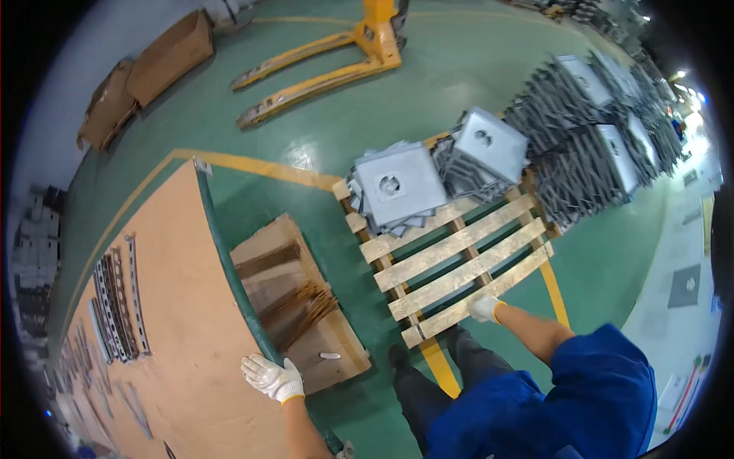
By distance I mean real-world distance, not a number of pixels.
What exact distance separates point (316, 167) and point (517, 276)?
129.9 centimetres

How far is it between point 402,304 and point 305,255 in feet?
1.75

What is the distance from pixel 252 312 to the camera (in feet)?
1.90

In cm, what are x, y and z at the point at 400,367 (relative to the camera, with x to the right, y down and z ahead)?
(17.2, 65.1, 111.4)

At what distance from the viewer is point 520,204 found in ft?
3.90

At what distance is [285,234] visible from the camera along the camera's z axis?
1134 mm

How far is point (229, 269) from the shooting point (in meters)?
0.57

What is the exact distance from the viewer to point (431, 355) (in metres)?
1.16

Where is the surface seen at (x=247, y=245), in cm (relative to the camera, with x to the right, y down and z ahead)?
(-64.1, 1.3, 114.1)

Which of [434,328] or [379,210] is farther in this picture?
[434,328]

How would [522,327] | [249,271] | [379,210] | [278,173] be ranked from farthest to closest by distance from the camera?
1. [278,173]
2. [249,271]
3. [379,210]
4. [522,327]

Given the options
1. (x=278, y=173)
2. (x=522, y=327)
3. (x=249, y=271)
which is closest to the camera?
(x=522, y=327)

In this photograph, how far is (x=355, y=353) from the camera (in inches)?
42.53

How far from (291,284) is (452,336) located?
2.730 feet

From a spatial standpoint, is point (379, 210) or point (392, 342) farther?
point (392, 342)

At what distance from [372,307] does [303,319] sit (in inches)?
14.14

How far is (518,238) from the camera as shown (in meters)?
1.16

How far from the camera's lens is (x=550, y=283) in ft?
3.77

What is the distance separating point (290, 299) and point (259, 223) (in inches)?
19.99

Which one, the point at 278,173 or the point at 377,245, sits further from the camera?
the point at 278,173

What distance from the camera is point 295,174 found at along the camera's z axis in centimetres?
130.7

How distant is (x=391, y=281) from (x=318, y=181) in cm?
68.1

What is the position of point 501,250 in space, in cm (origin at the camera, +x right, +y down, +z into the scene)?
(73.0, 3.7, 114.1)
